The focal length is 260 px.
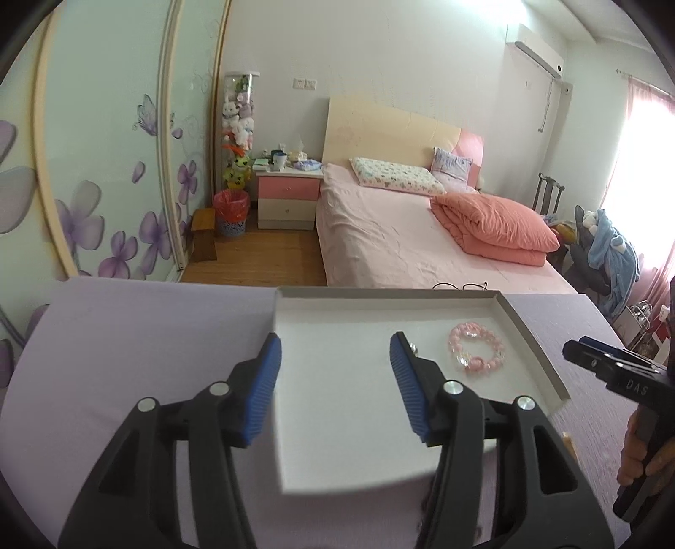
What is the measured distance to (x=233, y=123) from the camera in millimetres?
1492

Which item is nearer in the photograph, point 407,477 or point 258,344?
point 407,477

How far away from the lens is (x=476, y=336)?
303 millimetres

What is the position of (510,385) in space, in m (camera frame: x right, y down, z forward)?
(0.213, 0.135, 0.244)

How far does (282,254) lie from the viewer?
168.0 centimetres

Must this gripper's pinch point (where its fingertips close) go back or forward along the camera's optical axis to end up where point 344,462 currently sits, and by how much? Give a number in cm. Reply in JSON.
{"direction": "forward", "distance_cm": 4.0}

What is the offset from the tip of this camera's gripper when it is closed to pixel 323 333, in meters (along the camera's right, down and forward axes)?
(-0.014, 0.029, 0.148)

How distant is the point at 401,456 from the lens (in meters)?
0.178

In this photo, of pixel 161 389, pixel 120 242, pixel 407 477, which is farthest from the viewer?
pixel 120 242

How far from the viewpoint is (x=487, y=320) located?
334 millimetres

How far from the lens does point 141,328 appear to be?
23.3 centimetres

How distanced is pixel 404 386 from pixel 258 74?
2.026m

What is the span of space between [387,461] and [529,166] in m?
3.317

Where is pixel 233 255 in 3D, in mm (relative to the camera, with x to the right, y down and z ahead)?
(-668, -130, 1595)

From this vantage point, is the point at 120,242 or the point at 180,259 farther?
the point at 180,259

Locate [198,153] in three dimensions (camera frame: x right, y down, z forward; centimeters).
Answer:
(-94.8, -84.1, 146.0)

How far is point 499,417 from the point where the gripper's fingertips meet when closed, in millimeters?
87

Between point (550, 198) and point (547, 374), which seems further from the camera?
point (550, 198)

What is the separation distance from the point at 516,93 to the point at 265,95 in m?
2.456

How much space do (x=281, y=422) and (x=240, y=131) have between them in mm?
1880

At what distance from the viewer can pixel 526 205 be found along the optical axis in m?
2.517

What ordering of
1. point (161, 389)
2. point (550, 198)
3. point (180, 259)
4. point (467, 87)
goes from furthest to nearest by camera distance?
1. point (550, 198)
2. point (467, 87)
3. point (180, 259)
4. point (161, 389)

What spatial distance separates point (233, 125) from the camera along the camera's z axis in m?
1.498

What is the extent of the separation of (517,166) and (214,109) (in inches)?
118.90

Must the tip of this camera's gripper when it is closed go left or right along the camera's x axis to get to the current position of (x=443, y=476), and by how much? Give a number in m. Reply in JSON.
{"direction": "right", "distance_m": 0.024}

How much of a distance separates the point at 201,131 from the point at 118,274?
1.200m

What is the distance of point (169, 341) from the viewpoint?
0.758ft
